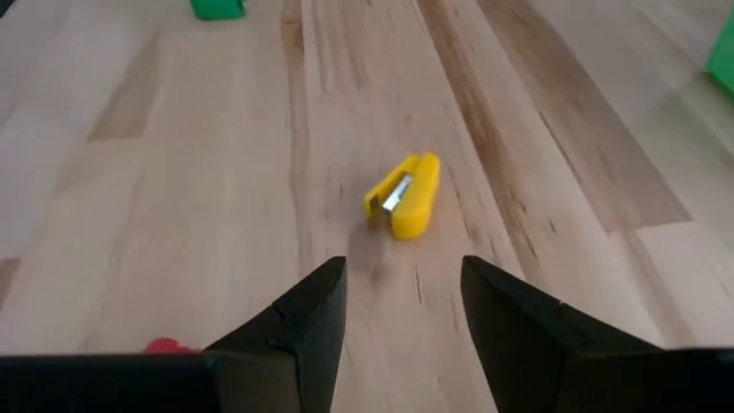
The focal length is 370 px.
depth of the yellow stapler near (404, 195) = 16.3 cm
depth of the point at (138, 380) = 3.5 cm
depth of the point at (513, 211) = 17.8 cm
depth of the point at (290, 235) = 17.3 cm
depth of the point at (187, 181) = 19.3 cm
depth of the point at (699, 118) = 20.9 cm
